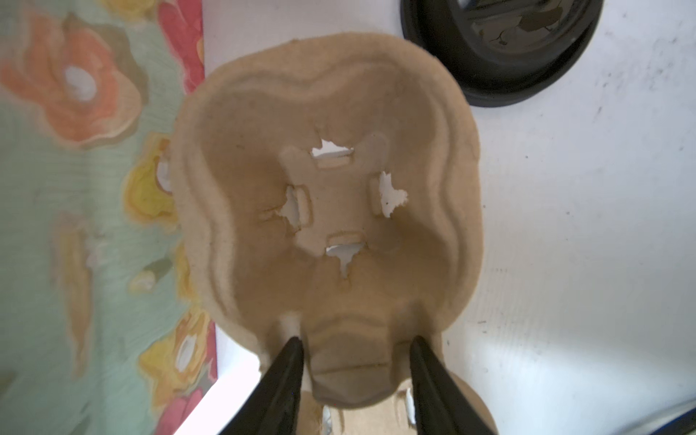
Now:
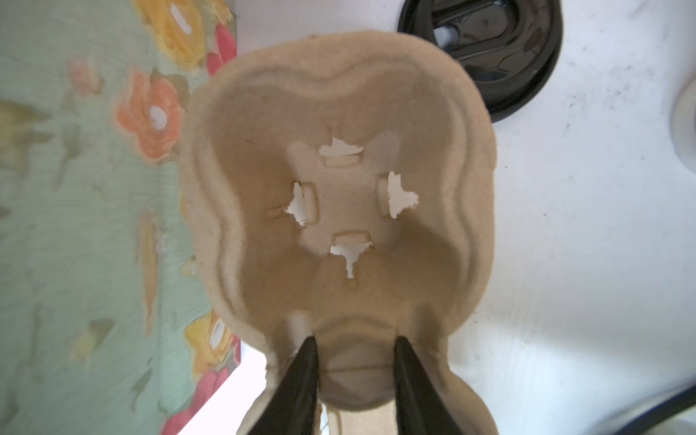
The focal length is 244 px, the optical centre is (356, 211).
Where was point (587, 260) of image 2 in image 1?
[611, 264]
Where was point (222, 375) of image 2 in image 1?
[193, 398]
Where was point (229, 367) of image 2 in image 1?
[202, 387]
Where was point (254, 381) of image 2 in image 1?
[234, 398]
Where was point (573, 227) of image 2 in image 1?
[598, 227]
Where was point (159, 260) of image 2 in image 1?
[93, 277]
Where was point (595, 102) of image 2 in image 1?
[633, 81]
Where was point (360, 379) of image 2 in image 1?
moved
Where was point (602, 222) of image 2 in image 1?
[630, 221]
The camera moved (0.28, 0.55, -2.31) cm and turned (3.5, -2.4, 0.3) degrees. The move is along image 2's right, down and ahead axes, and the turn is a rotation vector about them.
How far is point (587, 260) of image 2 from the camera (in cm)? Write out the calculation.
Match in image 1: (611, 264)
Lens distortion: small
With the camera's turn undone = (611, 264) rotated by (-3.5, 2.4, -0.3) degrees = (638, 281)
Disparity in x = 638 − 587 = 51 px
Pixels from centre = 638 − 356 = 282 px
Depth = (focal length × move right − pixels from centre × move ahead) ÷ disparity = (244 × 0.28 − 282 × (-2.31)) ÷ 51 = (68.32 − (-651.42)) ÷ 51 = 719.74 ÷ 51 = 14.1 cm
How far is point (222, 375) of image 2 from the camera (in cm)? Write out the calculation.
Match in image 1: (193, 398)
Lens distortion: small, but non-square pixels can throw off triangulation
Depth ≈ 14.5 cm
